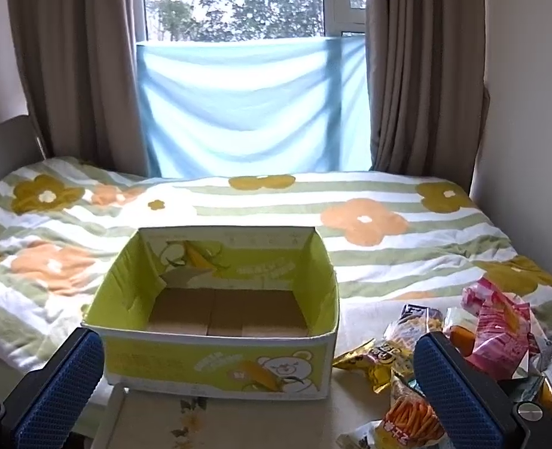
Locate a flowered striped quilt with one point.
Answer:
(326, 229)

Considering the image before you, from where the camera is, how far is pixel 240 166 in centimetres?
175.2

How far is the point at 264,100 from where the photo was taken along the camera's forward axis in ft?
5.38

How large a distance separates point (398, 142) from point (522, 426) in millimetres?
1660

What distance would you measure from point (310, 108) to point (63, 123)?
118.1 centimetres

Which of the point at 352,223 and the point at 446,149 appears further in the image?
the point at 446,149

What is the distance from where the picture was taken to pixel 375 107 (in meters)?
1.54

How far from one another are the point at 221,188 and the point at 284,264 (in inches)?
36.52

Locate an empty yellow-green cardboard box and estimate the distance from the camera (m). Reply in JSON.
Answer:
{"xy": [213, 340], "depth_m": 0.392}

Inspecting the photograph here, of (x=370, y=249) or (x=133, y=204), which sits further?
(x=133, y=204)

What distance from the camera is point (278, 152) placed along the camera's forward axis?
1734 mm

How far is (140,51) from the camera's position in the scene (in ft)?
4.99

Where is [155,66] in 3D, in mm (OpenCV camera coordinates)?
(-560, -743, 1552)

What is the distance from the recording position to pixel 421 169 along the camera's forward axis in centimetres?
163.9

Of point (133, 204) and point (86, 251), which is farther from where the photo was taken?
point (133, 204)

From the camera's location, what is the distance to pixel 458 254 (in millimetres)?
1074

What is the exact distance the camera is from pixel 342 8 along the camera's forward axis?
1.53 m

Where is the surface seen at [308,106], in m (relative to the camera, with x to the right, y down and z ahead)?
(0.156, -0.551, 1.656)

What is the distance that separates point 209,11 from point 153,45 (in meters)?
0.33
